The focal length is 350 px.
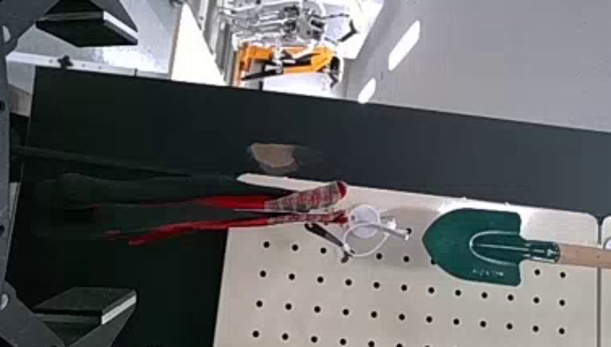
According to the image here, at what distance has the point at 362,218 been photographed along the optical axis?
1.196 feet

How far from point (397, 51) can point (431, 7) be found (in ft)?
1.119

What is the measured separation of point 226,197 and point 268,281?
5.70 inches

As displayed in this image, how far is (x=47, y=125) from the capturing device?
1.279 feet

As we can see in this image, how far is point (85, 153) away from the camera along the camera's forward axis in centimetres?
38.9

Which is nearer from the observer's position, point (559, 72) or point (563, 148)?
point (563, 148)

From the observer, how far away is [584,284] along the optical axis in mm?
383

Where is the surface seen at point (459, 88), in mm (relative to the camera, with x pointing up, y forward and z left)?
(494, 2022, -891)

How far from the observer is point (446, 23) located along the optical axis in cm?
214.7

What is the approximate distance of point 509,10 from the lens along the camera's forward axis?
1.867m

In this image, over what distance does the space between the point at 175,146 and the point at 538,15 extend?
2.102 meters

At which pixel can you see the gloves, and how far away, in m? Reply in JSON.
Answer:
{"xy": [203, 211], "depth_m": 0.234}

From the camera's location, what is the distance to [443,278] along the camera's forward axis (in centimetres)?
36.9

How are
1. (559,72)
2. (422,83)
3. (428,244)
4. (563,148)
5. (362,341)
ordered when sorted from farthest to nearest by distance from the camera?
(422,83)
(559,72)
(563,148)
(362,341)
(428,244)

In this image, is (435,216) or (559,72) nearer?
(435,216)

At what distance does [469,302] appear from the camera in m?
0.369

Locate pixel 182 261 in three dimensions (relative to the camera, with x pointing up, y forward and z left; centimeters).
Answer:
(-9.4, 37.3, 13.1)

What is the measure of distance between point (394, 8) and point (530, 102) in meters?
1.173
